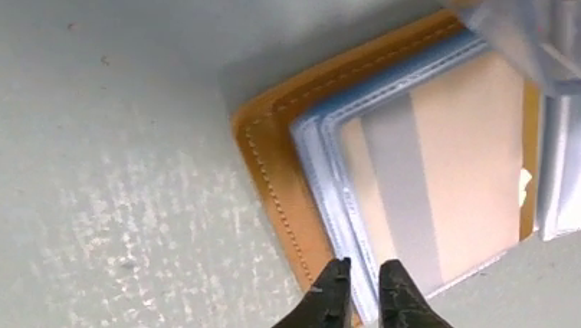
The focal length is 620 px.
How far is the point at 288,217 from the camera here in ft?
0.513

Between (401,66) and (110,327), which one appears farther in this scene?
(110,327)

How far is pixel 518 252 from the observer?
0.224m

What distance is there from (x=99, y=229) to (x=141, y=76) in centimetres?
3.9

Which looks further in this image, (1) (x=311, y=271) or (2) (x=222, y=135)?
(1) (x=311, y=271)

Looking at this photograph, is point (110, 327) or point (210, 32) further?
point (110, 327)

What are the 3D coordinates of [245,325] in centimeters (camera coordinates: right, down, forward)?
(-1.3, 4.8, 18.4)

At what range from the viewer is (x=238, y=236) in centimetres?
15.9

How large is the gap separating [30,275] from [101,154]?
34 millimetres

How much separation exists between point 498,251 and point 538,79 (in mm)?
71

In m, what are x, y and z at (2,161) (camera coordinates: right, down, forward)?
(-0.053, 0.000, 0.123)

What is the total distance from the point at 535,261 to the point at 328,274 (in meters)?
0.138

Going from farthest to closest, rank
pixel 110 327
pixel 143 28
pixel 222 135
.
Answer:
pixel 110 327 → pixel 222 135 → pixel 143 28

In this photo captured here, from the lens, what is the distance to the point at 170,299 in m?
0.164

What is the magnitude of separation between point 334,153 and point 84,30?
5.9 centimetres

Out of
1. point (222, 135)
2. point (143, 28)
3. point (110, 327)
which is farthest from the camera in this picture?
point (110, 327)

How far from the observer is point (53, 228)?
0.447ft

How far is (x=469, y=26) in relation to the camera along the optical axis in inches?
5.58

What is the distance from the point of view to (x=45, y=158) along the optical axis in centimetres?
12.6

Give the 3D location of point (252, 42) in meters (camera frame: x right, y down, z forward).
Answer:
(-0.007, -0.024, 0.126)

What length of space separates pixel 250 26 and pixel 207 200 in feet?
0.145

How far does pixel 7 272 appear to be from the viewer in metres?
0.139

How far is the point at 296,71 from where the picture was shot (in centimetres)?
13.5
